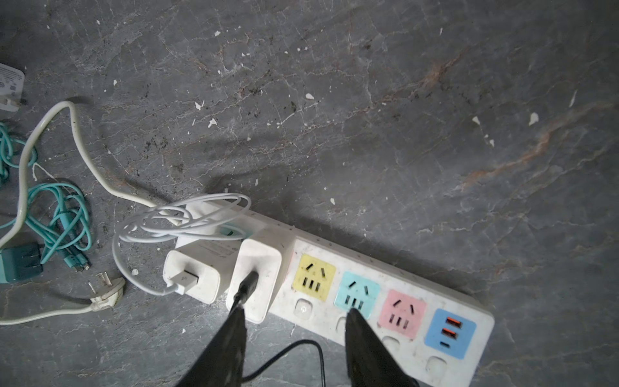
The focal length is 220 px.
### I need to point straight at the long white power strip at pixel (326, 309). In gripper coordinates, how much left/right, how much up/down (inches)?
It's 1.0 inches right and 3.7 inches down.

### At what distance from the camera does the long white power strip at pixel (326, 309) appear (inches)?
8.1 inches or so.

